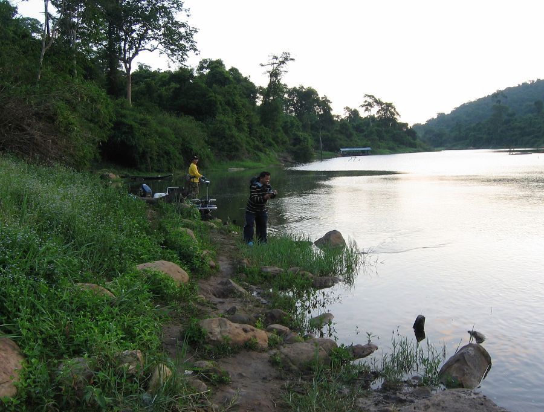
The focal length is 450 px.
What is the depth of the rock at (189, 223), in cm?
1033.6
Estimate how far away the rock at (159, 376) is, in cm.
361.7
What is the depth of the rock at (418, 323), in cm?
615.2
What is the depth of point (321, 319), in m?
6.352
